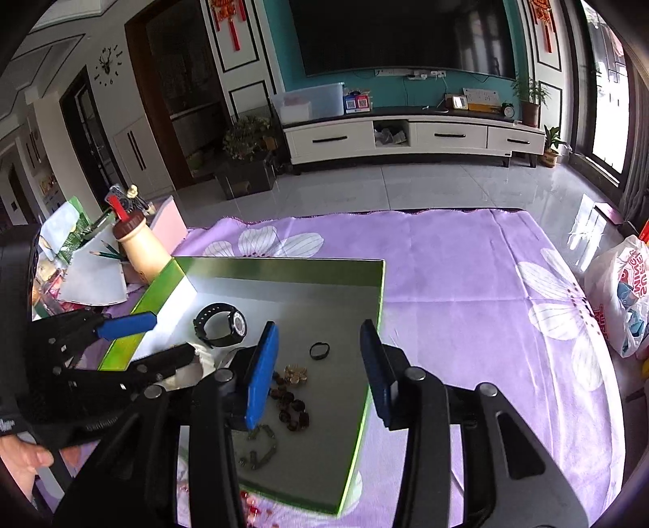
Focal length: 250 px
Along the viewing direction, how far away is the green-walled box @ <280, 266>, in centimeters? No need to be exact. 26 cm
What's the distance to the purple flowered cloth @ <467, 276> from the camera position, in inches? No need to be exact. 11 in
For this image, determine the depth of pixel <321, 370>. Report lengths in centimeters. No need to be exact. 23 cm
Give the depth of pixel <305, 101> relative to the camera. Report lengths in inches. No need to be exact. 55 in
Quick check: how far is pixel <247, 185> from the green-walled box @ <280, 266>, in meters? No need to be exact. 1.57 m
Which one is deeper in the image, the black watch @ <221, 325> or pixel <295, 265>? The black watch @ <221, 325>
